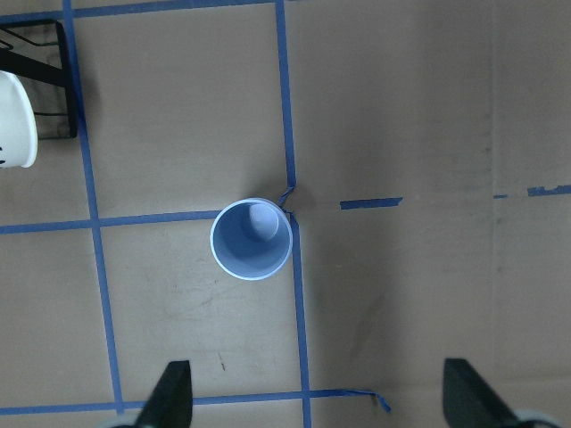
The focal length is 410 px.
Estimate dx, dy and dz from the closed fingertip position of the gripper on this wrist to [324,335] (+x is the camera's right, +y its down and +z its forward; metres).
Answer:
(0.032, 0.095, 0.356)

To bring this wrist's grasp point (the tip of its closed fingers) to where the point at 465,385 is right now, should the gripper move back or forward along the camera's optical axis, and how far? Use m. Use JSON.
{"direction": "back", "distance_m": 0.033}

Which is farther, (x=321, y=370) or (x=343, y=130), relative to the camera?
(x=321, y=370)

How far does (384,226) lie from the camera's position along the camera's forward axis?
0.497 m

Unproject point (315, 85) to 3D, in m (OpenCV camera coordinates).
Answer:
(0.030, -0.148, 0.476)

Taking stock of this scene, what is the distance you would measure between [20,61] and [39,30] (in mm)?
110

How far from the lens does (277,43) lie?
1.541 ft

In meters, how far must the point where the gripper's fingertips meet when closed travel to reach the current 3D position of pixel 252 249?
0.327

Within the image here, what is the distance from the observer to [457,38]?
46.7 centimetres

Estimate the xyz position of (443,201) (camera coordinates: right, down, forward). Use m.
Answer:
(0.184, -0.015, 0.492)

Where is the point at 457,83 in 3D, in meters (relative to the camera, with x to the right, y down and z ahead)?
(0.193, -0.150, 0.474)

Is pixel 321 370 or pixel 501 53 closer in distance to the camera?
pixel 501 53

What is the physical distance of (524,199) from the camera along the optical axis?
0.491m

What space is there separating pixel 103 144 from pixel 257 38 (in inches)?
8.59

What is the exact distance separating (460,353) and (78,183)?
0.514 metres

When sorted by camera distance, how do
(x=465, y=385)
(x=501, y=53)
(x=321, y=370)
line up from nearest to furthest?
(x=465, y=385), (x=501, y=53), (x=321, y=370)

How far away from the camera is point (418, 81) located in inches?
18.66

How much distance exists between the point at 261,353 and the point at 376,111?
12.88 inches

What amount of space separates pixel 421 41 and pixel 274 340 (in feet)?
1.299

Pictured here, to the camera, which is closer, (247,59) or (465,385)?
(465,385)

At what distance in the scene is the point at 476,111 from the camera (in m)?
0.478

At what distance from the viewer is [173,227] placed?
0.500 meters

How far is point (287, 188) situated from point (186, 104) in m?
0.152

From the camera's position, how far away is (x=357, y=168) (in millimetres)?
488

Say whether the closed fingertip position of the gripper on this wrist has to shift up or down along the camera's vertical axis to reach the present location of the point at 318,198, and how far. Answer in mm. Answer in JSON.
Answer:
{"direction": "up", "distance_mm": 77}

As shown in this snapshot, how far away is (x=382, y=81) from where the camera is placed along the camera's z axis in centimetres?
47.4

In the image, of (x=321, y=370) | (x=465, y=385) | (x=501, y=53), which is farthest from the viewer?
(x=321, y=370)
